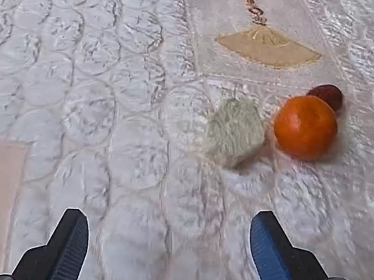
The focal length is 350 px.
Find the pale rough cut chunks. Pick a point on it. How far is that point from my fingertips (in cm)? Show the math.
Where the fingertips would meet: pixel (166, 226), depth ≈ 13.1 cm
Pale rough cut chunks: pixel (234, 132), depth ≈ 16.8 cm
Ahead = object depth − fingertip depth = 16.8 − 13.1 = 3.7 cm
Right of the fingertips ≈ 3.3 cm
Down from the fingertips ≈ -3.7 cm
Total distance = √(ahead² + right² + down²) = √(3.7² + 3.3² + (-3.7)²) = 6.2 cm
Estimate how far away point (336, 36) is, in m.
0.243
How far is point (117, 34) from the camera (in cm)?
22.7
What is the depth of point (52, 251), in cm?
9.3
